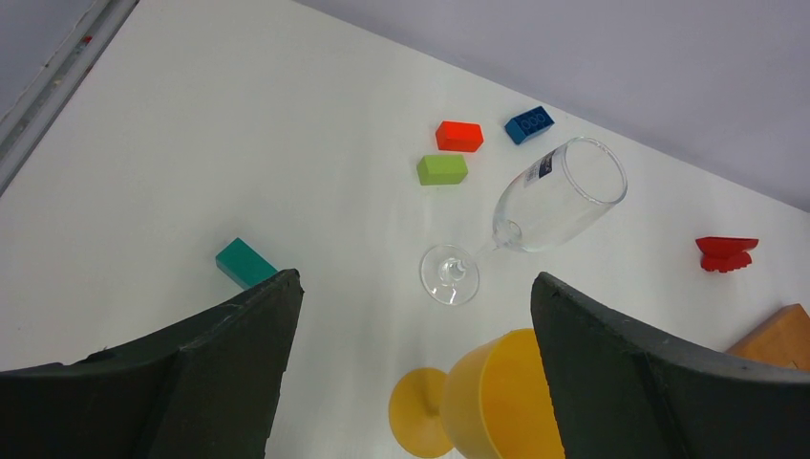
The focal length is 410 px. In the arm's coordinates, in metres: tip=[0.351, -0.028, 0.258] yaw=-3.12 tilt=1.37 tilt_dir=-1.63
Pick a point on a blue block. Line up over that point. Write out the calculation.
Blue block: pixel (530, 123)
Going straight down, the gripper lands at: (314, 376)
Offset right in the image ≈ 0.240 m
Offset up in the image ≈ 0.321 m
Image right, in the arm's axes = (cos(yaw), sin(yaw)) = (cos(-3.12), sin(-3.12)) = (-1.000, -0.022)
Image up, in the arm's axes = (-sin(yaw), cos(yaw)) = (0.022, -1.000)
Move = offset right * image right + offset up * image up = 0.240 * (-1.000, -0.022) + 0.321 * (0.022, -1.000) = (-0.233, -0.326) m
Target = tip + move = (0.351, -0.028) + (-0.233, -0.326) = (0.118, -0.354) m
Length of the move = sqrt((-0.233)^2 + (-0.326)^2) = 0.401 m
Lined up before the move (within 0.02 m)? 0.401 >= 0.02, so no
